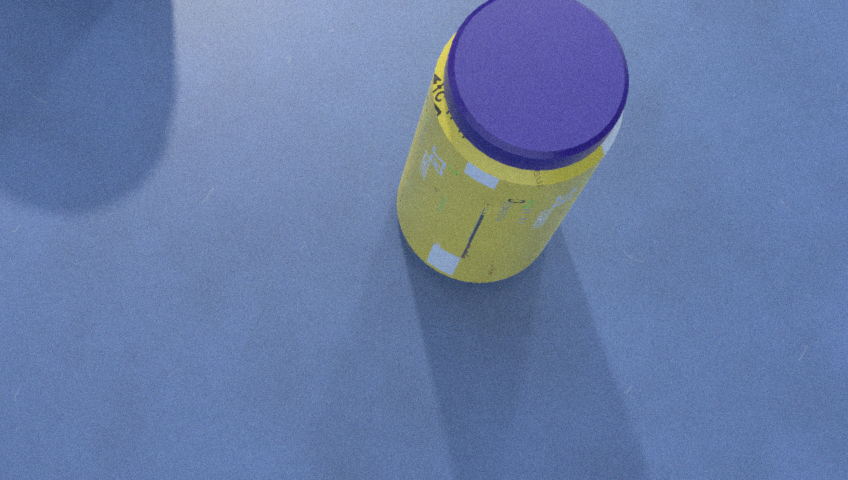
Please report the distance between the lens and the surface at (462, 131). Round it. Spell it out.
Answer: Fifty-one centimetres
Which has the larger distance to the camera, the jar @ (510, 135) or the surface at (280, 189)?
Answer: The surface at (280, 189)
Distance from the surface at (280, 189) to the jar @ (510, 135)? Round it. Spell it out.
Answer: Seventeen centimetres
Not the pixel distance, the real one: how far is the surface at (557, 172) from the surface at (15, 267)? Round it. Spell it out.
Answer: Twenty-three centimetres
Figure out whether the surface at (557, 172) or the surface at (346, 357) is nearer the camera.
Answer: The surface at (557, 172)
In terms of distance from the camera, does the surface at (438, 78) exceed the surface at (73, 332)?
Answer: Nope
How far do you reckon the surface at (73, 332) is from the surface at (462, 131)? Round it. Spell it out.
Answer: Twenty centimetres
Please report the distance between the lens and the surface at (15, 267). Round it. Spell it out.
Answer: Sixty-one centimetres
